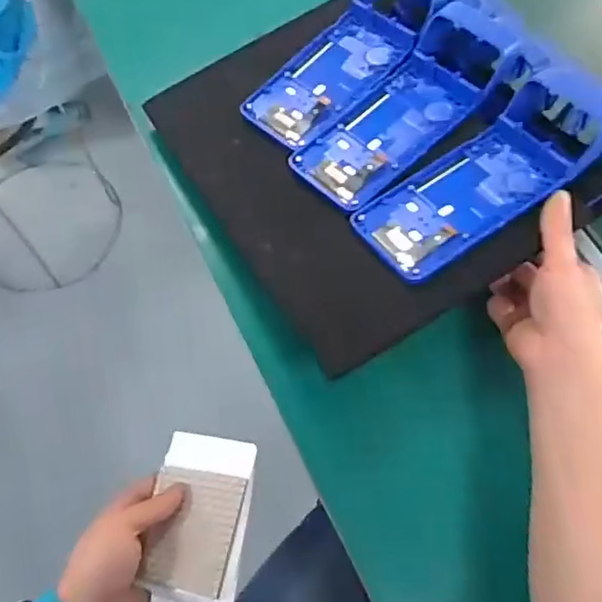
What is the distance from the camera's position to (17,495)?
1137 mm

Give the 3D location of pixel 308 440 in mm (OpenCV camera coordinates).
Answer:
(6, 113, 479)

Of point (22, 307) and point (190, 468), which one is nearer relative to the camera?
point (190, 468)

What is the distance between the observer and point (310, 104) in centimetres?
54.6

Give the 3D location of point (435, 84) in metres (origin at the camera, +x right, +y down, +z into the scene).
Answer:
(0.125, -0.201, 0.540)

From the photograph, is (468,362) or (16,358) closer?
(468,362)

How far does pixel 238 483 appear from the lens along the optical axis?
462mm

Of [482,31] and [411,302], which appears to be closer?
[411,302]

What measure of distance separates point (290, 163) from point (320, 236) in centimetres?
8.1

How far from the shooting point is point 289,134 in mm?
533

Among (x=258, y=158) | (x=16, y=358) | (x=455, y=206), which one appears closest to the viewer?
(x=455, y=206)

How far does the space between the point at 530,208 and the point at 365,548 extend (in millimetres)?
290

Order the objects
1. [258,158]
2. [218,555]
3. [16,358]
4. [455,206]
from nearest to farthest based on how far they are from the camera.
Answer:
1. [218,555]
2. [455,206]
3. [258,158]
4. [16,358]

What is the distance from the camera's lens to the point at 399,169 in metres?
0.498

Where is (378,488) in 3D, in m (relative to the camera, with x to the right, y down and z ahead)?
(0.061, 0.147, 0.464)

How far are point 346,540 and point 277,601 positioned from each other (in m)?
0.190

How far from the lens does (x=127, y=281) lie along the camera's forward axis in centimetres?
132.9

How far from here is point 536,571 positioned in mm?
391

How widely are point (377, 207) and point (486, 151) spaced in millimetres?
111

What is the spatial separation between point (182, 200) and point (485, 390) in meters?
0.333

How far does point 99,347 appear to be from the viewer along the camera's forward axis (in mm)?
1268

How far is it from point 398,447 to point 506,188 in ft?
0.750

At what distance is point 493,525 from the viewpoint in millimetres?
467
